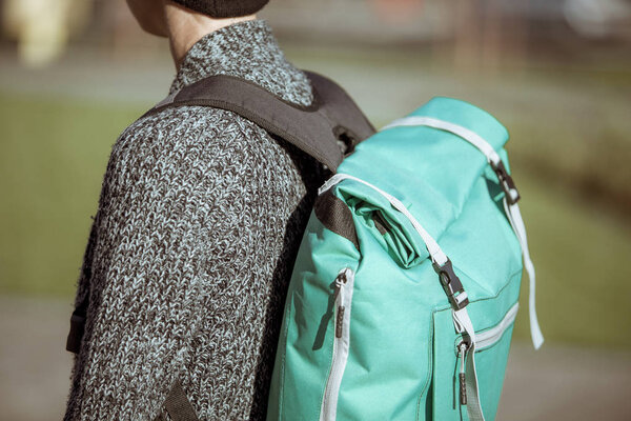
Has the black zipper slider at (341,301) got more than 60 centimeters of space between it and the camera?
yes
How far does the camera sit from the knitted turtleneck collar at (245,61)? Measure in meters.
Close to 1.351 meters.
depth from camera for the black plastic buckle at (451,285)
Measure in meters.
Maybe 1.256 meters.
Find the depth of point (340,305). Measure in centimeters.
About 120.0 centimeters.
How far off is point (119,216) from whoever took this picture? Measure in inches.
Roughly 47.5 inches.
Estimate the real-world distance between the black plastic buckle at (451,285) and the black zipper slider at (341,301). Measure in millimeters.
Just about 143 millimeters.
